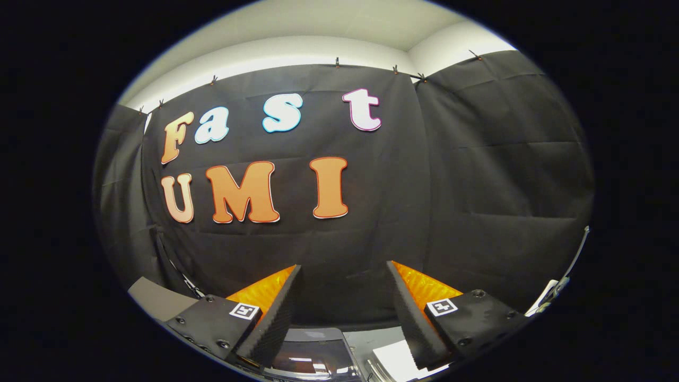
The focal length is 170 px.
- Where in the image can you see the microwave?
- microwave not found
- Find a black cloth wall. Give the pixel, then the depth in cm.
- (477,185), 66.1 cm
